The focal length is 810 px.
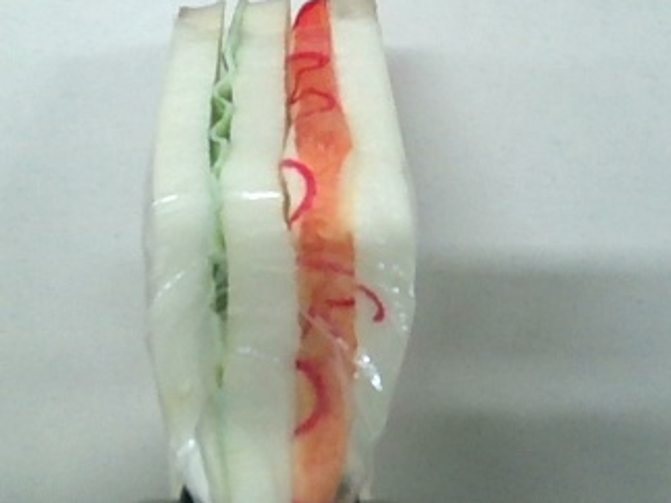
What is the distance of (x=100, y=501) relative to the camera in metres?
0.263

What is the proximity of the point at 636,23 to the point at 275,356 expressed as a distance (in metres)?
0.178

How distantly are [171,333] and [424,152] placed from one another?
0.139 m

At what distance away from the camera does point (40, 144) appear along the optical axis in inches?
9.67

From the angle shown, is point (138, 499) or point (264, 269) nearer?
point (264, 269)

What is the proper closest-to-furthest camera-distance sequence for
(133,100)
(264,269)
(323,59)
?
1. (264,269)
2. (323,59)
3. (133,100)

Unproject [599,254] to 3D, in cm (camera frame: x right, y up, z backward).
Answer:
(8.3, -0.1, -25.2)

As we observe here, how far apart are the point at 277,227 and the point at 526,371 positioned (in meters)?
0.156

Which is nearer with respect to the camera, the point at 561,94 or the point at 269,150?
the point at 269,150

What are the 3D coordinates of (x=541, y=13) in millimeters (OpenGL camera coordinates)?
(62, 72, -241)

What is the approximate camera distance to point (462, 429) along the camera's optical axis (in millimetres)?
260

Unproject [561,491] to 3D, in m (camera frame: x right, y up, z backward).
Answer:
(0.073, -0.077, -0.264)

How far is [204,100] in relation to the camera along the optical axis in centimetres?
14.1

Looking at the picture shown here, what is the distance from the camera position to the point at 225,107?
14.0cm

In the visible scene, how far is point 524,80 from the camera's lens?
9.59 inches

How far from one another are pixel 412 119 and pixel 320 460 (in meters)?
0.145

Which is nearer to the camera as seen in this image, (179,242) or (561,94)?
(179,242)

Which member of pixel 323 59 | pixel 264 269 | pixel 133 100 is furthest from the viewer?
pixel 133 100

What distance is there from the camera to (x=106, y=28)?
0.240 m

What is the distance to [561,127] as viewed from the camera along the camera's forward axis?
24.6 cm

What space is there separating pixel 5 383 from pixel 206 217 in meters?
0.162

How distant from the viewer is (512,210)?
250 millimetres

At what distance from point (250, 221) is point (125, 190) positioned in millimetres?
134
